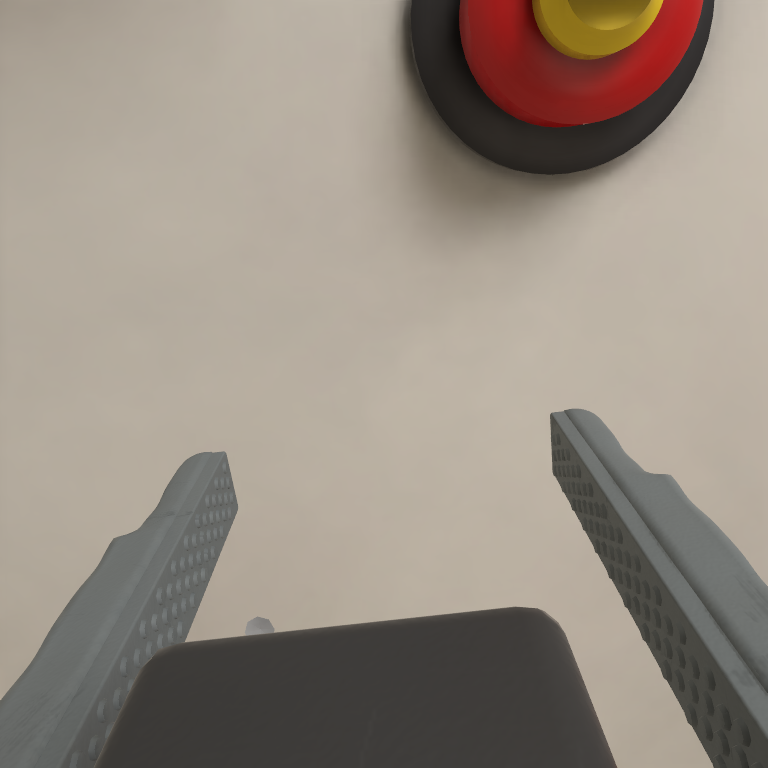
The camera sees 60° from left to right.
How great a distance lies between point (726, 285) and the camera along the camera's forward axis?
29.7cm

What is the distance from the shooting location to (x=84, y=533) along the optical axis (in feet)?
1.106

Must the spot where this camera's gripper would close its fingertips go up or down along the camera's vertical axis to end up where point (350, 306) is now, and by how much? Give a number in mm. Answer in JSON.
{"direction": "up", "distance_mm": 55}

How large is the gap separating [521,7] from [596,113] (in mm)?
44

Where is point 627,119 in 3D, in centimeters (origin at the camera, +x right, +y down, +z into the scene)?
(9.7, -10.5, 26.2)

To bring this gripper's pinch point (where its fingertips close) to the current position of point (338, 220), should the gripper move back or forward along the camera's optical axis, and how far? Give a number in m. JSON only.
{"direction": "forward", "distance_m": 0.119}

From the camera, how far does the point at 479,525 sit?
1.105 ft

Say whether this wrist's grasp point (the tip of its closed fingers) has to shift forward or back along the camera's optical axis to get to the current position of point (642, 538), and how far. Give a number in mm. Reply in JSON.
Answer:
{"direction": "back", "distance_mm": 59}

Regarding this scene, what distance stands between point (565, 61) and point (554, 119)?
1.9 centimetres

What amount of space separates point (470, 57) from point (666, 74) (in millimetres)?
69

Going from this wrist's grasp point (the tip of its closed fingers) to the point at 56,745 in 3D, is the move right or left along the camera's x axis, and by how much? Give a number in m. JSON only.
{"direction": "left", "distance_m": 0.043}

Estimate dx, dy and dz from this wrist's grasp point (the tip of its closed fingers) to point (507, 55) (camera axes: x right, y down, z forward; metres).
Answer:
(0.040, -0.131, 0.056)

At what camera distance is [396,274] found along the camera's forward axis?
11.60 inches

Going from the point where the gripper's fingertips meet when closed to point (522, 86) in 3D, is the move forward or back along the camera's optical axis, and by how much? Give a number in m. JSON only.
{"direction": "forward", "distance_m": 0.060}

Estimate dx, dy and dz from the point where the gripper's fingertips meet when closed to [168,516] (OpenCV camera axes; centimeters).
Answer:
(-4.6, 0.8, -3.2)

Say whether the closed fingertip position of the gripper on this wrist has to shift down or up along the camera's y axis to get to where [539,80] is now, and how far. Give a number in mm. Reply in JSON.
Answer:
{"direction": "up", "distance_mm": 123}

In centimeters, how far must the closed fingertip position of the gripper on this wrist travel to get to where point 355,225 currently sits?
15.0

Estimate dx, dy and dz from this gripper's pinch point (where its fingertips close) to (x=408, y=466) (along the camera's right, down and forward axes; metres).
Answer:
(0.010, 0.021, 0.158)

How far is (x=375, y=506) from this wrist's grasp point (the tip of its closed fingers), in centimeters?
17.1

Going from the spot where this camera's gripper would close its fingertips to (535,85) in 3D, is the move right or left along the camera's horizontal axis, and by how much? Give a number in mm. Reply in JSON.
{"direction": "right", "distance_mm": 50}
